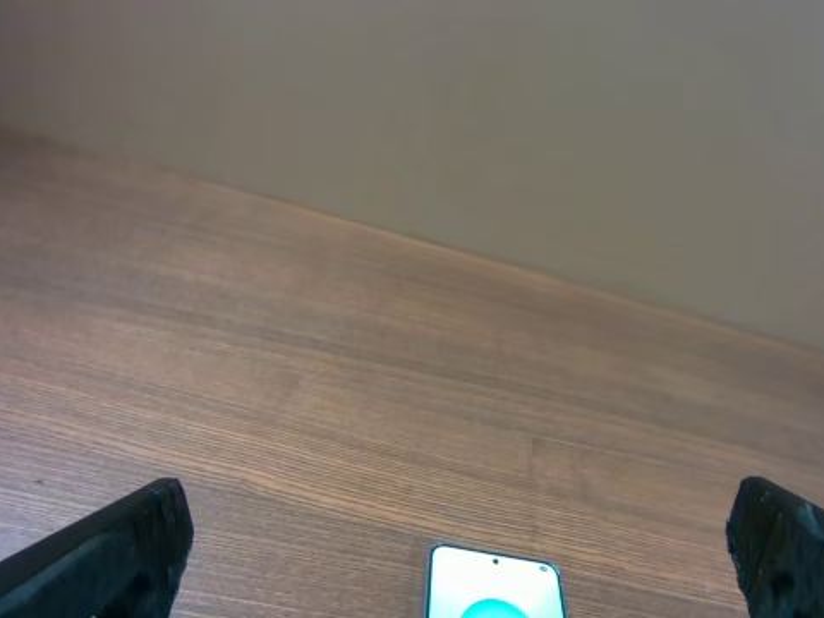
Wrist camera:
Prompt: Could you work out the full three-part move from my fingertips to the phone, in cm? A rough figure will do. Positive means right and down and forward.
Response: [+1, +17, +11]

